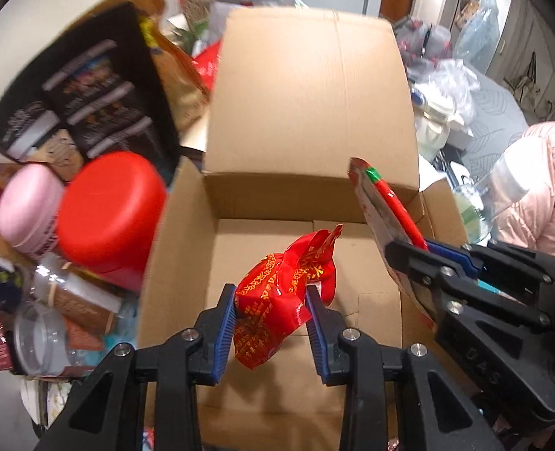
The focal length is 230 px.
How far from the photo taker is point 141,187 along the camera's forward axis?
0.451 ft

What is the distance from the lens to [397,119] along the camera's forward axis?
0.212 metres

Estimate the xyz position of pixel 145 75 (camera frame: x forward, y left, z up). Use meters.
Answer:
(0.160, 0.124, 0.145)

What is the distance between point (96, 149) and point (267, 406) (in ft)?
1.104

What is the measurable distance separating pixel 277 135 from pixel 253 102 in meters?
0.045

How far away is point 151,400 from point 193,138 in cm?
29.6

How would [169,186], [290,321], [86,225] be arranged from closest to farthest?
[290,321] → [86,225] → [169,186]

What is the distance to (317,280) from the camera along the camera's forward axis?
144 millimetres

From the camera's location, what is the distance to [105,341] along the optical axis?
199 millimetres

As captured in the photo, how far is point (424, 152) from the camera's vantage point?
1.001 feet

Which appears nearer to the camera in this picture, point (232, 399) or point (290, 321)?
point (290, 321)

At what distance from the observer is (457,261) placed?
0.102m

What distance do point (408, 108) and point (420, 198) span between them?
4.15 inches

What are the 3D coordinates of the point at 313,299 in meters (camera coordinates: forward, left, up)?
(0.102, -0.017, -0.034)

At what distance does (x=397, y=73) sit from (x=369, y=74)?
43 mm

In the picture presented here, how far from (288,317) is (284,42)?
0.916ft

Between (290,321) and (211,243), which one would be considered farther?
(211,243)

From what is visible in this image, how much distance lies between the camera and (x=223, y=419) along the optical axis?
178 mm

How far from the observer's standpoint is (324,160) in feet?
0.707

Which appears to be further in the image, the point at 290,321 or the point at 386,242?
the point at 386,242

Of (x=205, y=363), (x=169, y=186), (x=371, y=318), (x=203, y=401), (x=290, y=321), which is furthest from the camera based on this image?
(x=169, y=186)

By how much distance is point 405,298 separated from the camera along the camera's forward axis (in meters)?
0.235

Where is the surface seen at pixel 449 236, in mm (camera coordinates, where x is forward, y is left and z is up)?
(173, -162, -9)
